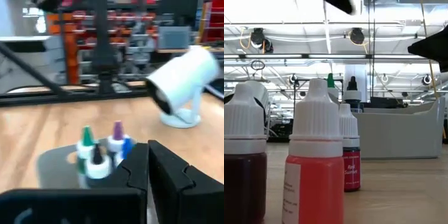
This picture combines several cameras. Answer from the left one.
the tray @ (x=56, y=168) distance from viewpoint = 27.9 centimetres
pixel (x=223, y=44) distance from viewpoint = 239.8 centimetres
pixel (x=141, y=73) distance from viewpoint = 222.5 centimetres
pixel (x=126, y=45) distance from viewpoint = 206.8 centimetres
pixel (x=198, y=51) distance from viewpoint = 44.3 centimetres
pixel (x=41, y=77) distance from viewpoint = 62.3 centimetres
